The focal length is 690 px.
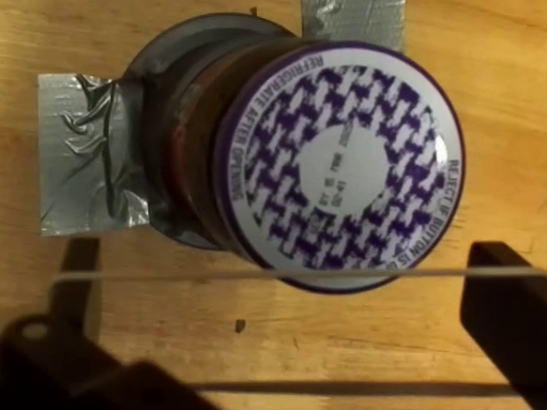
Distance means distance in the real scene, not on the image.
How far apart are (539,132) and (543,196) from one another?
0.031m

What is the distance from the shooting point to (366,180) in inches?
7.12

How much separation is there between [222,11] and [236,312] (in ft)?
0.456

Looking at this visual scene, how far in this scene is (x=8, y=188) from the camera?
287mm

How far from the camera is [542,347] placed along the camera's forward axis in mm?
141

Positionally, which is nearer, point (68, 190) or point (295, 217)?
point (295, 217)

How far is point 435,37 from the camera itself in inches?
12.96

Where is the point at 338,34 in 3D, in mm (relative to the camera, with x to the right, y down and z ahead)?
(28, -77, 315)

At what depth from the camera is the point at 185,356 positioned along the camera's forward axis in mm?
326

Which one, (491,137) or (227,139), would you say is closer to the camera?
(227,139)

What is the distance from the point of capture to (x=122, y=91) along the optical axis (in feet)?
0.956

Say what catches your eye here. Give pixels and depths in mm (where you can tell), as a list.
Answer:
- lid [341, 169]: 178 mm
- thin pale rubber band [189, 276]

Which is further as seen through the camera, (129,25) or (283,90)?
(129,25)

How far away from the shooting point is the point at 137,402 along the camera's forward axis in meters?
0.087

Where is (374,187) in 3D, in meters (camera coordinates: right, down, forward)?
(0.025, -0.005, 0.182)

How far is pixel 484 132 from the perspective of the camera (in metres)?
0.346

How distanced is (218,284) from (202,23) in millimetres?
120

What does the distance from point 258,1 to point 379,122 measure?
146 millimetres
